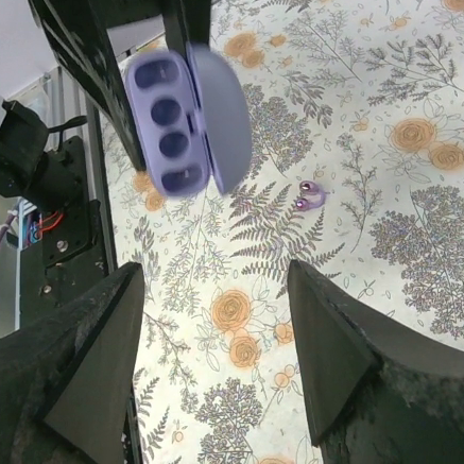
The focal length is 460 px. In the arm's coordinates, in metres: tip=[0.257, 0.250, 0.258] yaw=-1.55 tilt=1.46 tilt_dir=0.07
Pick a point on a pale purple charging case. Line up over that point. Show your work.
Pale purple charging case: at (186, 95)
Where the gripper would land: (361, 406)
Error right in the picture ≈ -0.009 m
Error up in the picture ≈ 0.079 m
Picture right, in the arm's axes = (cos(yaw), sin(yaw)) = (cos(-1.55), sin(-1.55)) = (0.021, -1.000)
Picture up, in the arm's axes = (-sin(yaw), cos(yaw)) = (1.000, 0.021)
Move = error right · picture right + error up · picture up = -0.009 · (0.021, -1.000) + 0.079 · (1.000, 0.021) = (0.079, 0.011) m
Goal = tip + move = (0.257, 0.250) + (0.079, 0.011) = (0.336, 0.261) m
Length of the move = √(0.079² + 0.011²) = 0.080 m
Lined up already (within 0.02 m)? 0.080 ≥ 0.02, so no
